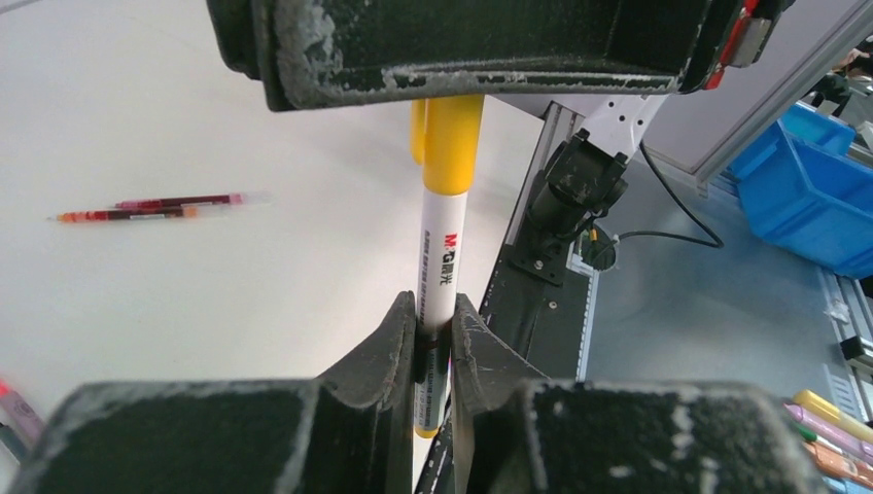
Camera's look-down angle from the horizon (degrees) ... 49°
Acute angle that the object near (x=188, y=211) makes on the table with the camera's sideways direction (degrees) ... 19°
